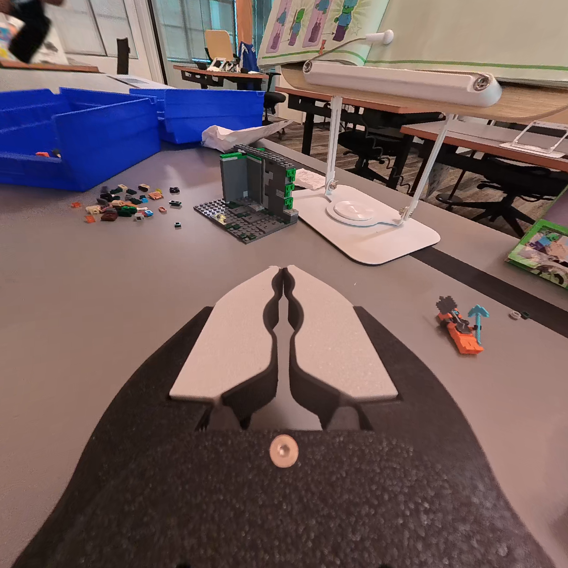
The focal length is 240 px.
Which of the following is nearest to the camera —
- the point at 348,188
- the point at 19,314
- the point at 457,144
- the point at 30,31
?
the point at 19,314

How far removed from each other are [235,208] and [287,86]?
18.759 ft

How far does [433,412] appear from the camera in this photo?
0.198ft

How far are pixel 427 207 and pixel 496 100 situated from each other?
235 mm

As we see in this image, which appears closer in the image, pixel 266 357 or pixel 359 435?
pixel 359 435

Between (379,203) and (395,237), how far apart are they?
11.5 centimetres

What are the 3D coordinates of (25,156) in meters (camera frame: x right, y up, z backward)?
(-0.362, 0.178, -0.334)

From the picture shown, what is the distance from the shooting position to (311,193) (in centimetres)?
43.0

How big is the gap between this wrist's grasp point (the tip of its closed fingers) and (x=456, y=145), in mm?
1551

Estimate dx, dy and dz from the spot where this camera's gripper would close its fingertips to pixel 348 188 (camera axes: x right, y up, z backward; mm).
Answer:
(126, 178, -319)

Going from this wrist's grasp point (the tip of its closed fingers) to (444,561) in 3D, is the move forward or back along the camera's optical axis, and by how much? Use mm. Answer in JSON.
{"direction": "back", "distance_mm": 107}

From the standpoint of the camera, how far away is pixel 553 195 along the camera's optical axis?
113.3 cm

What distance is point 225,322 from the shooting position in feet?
0.289

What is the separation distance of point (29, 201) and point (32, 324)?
10.60 inches

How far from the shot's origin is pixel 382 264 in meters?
0.291

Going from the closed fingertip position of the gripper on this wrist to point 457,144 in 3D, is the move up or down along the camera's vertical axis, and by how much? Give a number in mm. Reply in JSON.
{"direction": "up", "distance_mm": 702}

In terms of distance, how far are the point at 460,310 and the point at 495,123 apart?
3345 millimetres

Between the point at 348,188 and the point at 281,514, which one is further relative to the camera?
the point at 348,188

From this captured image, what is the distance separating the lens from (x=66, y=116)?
0.321 metres

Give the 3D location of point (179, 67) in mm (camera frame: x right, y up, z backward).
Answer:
(-1342, 2778, -3059)

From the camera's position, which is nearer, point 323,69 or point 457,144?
point 323,69

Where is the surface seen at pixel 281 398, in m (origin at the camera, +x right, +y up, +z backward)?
(-0.002, -0.079, -0.164)

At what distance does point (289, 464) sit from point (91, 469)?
4.1 cm

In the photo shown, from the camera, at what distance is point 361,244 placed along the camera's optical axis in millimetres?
313

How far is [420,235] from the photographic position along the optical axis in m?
0.343

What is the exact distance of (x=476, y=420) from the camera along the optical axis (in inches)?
6.41

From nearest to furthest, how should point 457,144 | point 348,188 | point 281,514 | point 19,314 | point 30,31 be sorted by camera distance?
point 281,514
point 19,314
point 30,31
point 348,188
point 457,144
